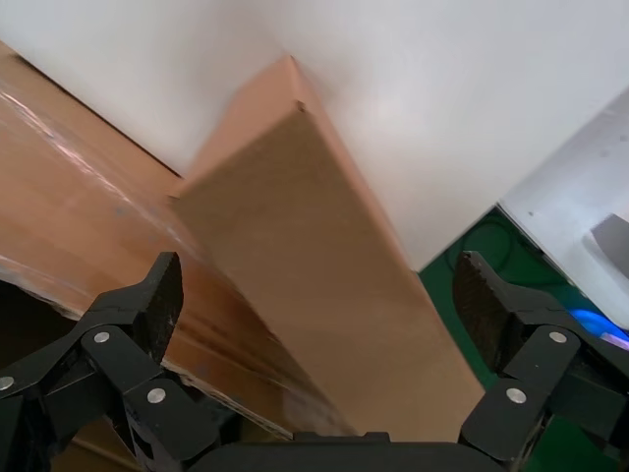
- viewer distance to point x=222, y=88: 32 cm
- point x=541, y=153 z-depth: 38 cm
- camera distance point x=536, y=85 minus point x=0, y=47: 5 cm
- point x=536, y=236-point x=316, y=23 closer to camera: point x=316, y=23
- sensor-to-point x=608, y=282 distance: 99 cm
